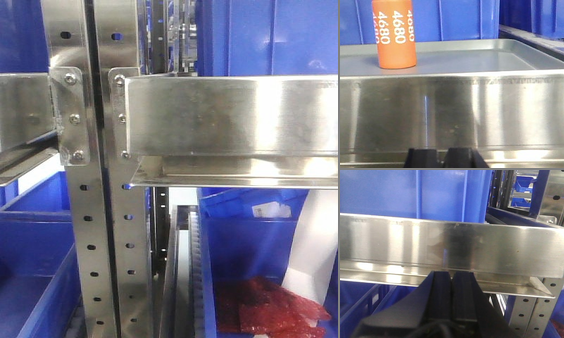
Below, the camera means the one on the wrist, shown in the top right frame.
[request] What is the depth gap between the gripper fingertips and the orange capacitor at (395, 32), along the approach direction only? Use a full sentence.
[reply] The remaining forward travel before the fingers are even with the orange capacitor at (395, 32) is 8.2 inches.
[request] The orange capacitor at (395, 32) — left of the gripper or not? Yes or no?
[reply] Yes.
